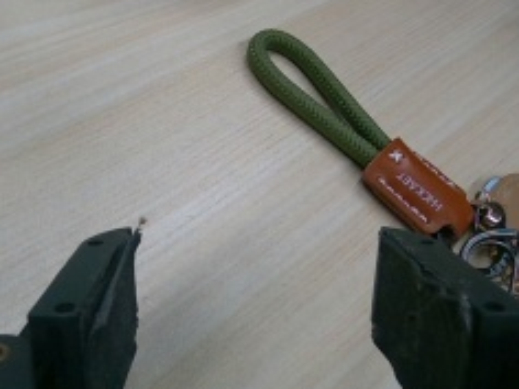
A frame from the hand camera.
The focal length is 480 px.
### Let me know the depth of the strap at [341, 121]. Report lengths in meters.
~0.187 m

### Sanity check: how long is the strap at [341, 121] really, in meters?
~0.067 m

